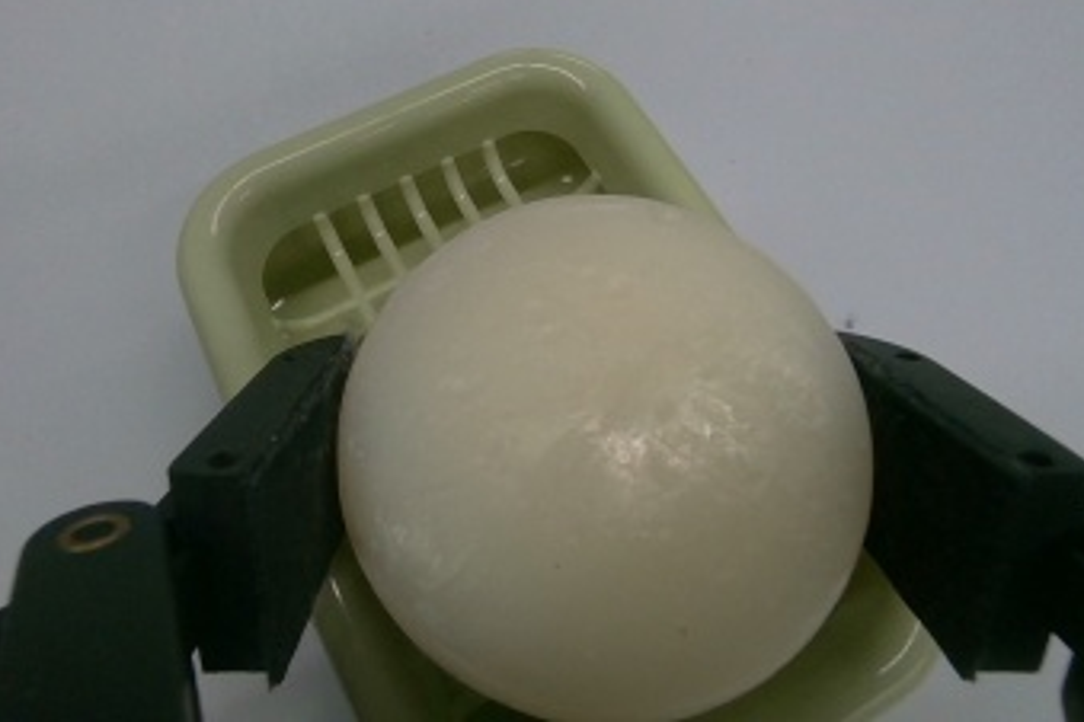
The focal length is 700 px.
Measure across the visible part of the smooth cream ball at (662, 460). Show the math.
True span ≈ 6.1 cm
Opposite edges: (340, 460), (868, 460)
Span in pixels = 868 - 340 = 528 px
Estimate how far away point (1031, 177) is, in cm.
16.0
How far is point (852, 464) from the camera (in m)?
0.078
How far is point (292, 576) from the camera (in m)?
0.074
